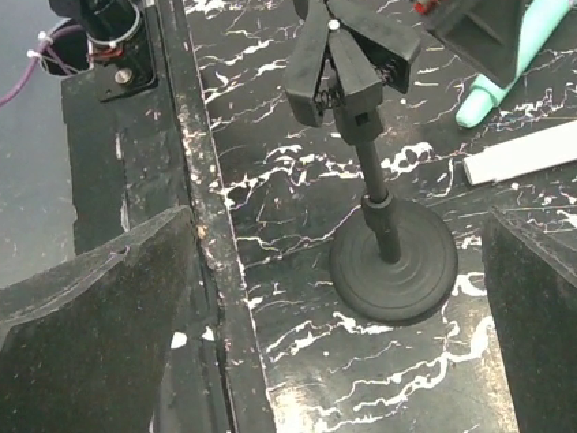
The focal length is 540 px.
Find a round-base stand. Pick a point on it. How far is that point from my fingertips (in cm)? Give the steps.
Where the fingertips would meet: at (335, 220), depth ≈ 14.9 cm
Round-base stand: at (401, 292), depth ≈ 43.8 cm
Ahead = object depth − fingertip depth = 43.8 − 14.9 = 28.9 cm
Right of the fingertips ≈ 5.2 cm
Down from the fingertips ≈ 9.8 cm
Distance = √(ahead² + right² + down²) = √(28.9² + 5.2² + 9.8²) = 31.0 cm
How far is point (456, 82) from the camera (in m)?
0.538
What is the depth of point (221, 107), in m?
0.568
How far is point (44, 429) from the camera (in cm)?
7.6
